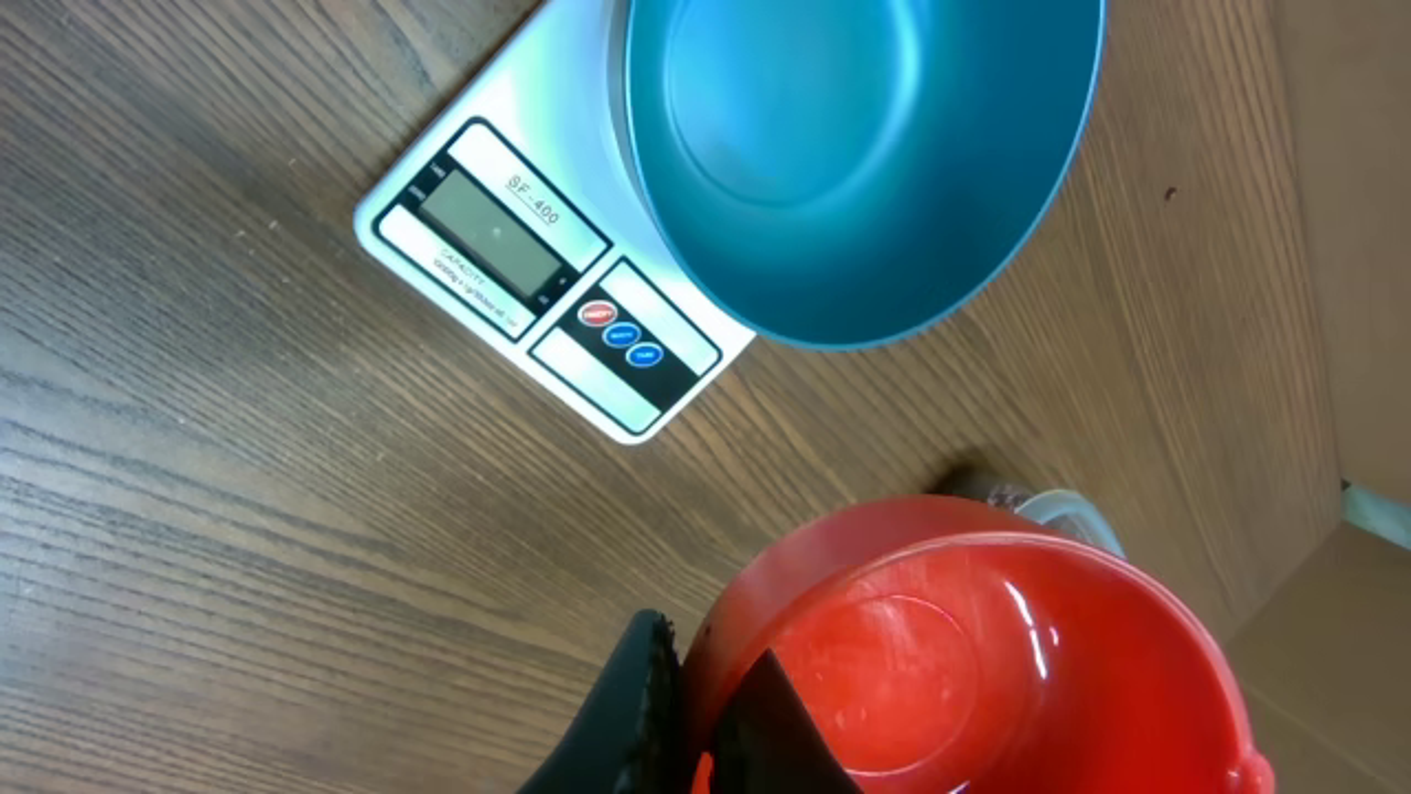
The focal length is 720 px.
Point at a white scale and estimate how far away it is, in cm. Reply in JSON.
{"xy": [501, 217], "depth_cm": 25.8}
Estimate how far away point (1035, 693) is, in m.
0.103
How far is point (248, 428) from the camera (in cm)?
26.7
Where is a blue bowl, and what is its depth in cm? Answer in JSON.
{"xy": [854, 129], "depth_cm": 28.2}
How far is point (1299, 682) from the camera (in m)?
0.733
